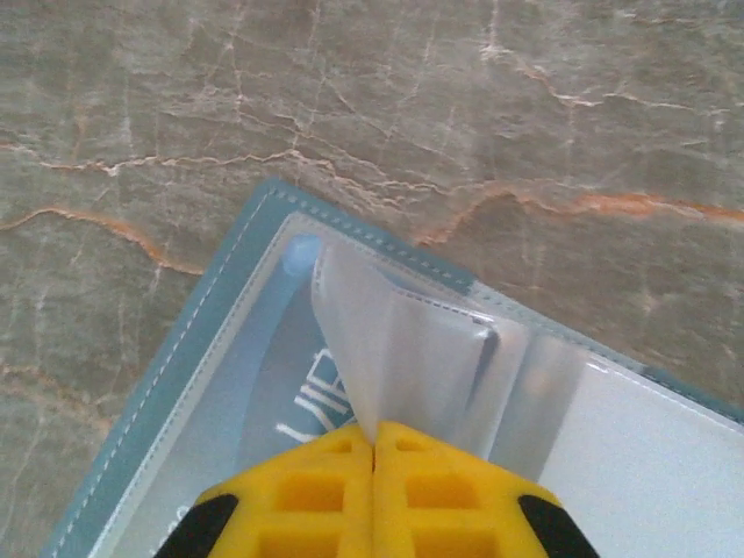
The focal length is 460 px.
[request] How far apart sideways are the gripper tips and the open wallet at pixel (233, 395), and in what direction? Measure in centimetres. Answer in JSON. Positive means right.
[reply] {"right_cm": -3.4}
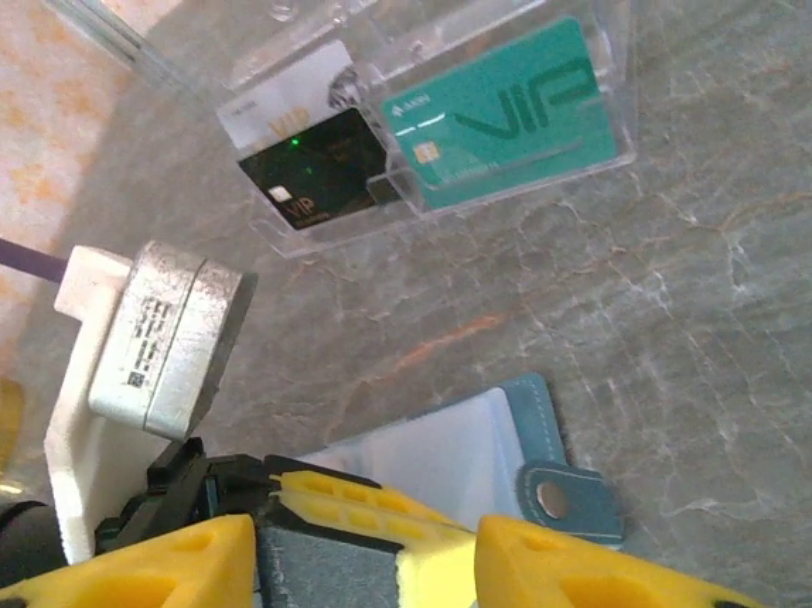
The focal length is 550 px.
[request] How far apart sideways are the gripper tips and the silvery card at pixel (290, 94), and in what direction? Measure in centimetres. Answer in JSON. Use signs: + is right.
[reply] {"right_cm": -3.7}
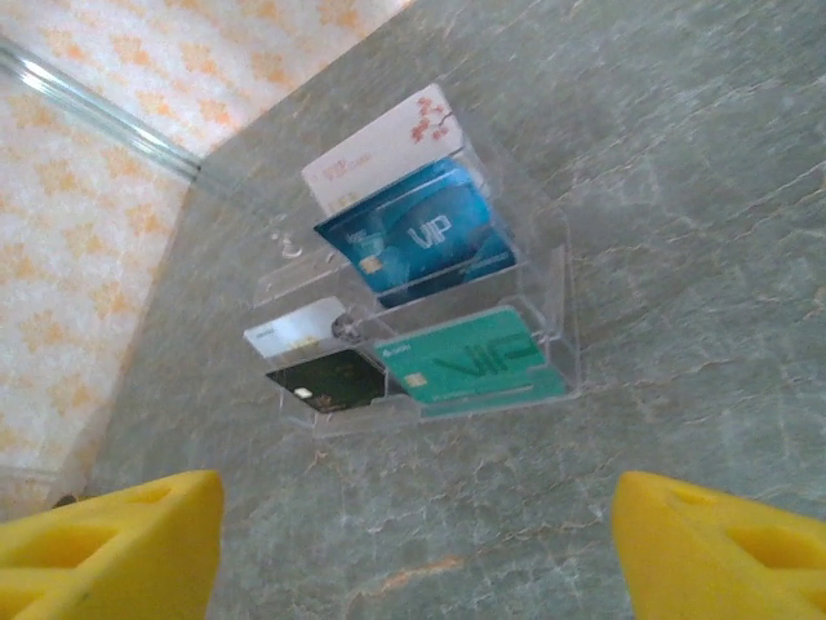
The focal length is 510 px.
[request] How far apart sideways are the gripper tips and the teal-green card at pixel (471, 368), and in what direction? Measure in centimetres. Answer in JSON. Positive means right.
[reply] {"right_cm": 2.6}
